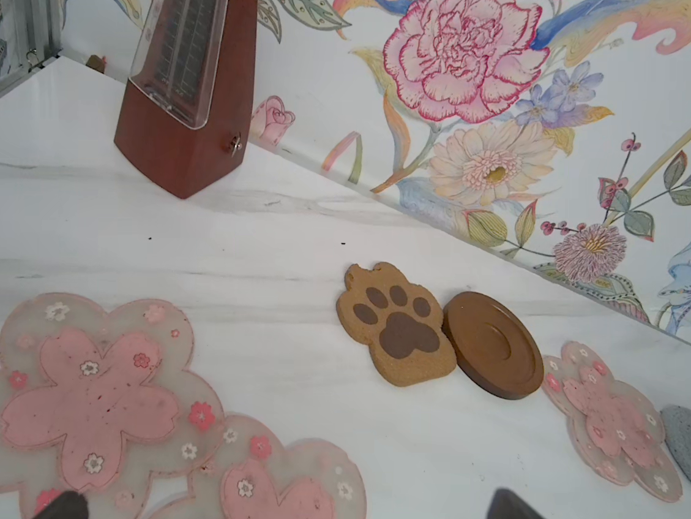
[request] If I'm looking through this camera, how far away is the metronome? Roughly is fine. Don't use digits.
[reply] Thirty-five centimetres
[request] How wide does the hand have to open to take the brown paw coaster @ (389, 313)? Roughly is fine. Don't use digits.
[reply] Twelve centimetres
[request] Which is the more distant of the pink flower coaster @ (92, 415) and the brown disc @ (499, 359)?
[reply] The brown disc
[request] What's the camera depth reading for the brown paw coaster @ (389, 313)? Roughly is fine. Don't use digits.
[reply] Thirty-nine centimetres
